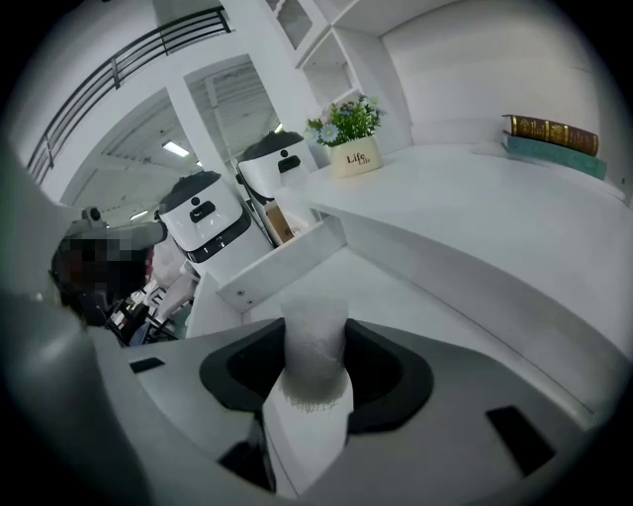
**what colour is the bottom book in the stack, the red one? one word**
Teal

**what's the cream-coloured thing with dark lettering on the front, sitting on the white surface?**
It's a small pot holding a bunch of flowers and greenery.

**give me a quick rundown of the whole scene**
A gripper with black fingers is holding something whitish with a fuzzy, bristly edge in front of white furniture with a curved top. A pot of flowers and two stacked books sit on that top. Behind on the left are two white machines with dark tops, large panes and a dark railing higher up.

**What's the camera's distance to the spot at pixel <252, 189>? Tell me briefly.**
Somewhere near 102.2 cm.

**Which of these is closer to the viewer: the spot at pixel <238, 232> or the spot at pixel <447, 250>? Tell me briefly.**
The spot at pixel <447, 250>, I think.

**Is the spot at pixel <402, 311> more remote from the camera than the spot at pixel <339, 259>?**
no

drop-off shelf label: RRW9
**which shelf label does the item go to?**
It goes to the shelf labelled RRW9.

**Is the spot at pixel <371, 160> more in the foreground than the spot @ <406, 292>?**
no

